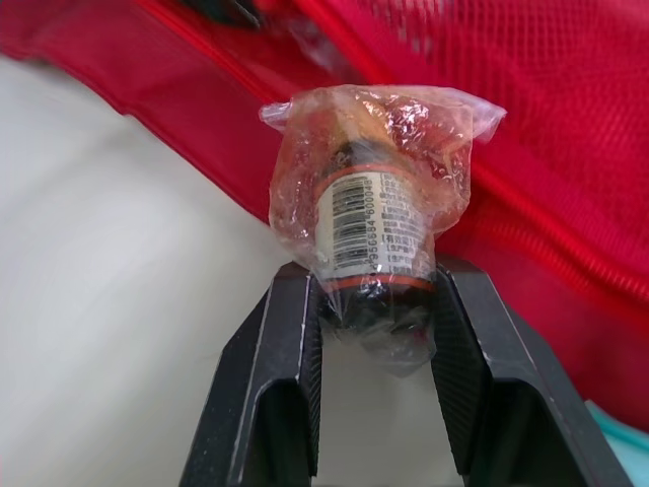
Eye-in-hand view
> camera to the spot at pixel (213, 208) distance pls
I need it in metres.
Somewhere near 0.124m.
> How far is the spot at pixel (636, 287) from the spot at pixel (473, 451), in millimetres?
59mm or so.
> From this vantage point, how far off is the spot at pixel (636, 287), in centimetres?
Roughly 9.0cm.
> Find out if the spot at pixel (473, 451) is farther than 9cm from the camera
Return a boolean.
False
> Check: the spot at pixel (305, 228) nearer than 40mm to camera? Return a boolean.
False
